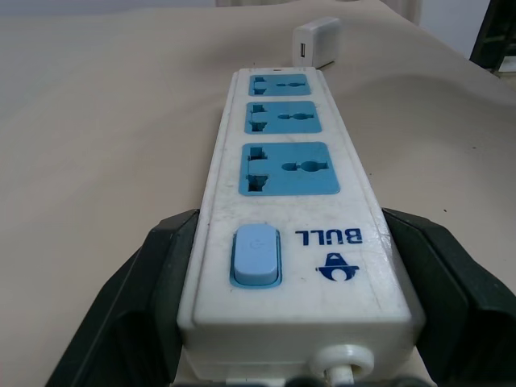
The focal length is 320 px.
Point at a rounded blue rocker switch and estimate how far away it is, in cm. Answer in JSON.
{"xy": [256, 256], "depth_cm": 7.5}
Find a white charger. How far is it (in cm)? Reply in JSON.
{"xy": [314, 42], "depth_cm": 24.7}
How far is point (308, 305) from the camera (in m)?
0.07
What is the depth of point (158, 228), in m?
0.08
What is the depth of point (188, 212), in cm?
9.2
